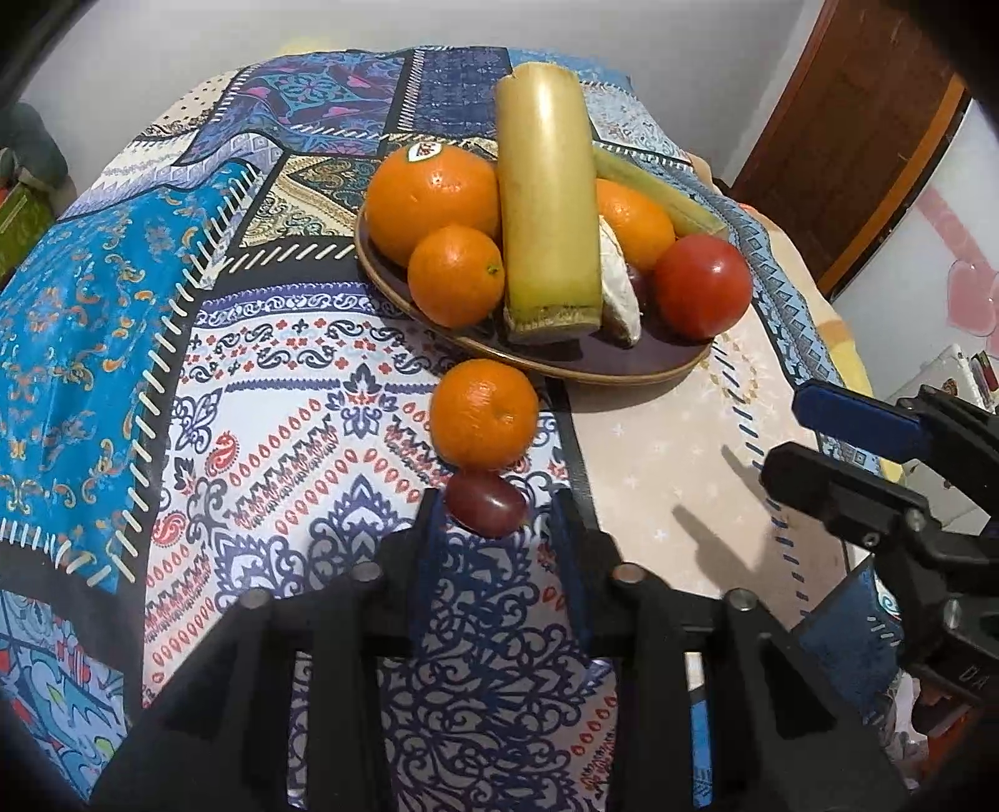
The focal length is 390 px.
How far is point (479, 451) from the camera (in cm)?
11.7
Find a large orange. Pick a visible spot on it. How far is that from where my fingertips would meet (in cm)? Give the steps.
Where the fingertips would meet: at (499, 503), depth ≈ 13.1 cm
Large orange: at (484, 404), depth ≈ 11.6 cm
Forward = object depth - fingertip depth = 11.6 - 13.1 = -1.5 cm
Right of the fingertips ≈ -0.5 cm
Down from the fingertips ≈ -3.4 cm
Total distance = √(forward² + right² + down²) = √((-1.5)² + (-0.5)² + (-3.4)²) = 3.7 cm
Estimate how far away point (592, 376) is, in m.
0.13
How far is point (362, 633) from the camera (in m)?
0.06
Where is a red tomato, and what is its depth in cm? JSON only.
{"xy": [702, 277], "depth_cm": 13.9}
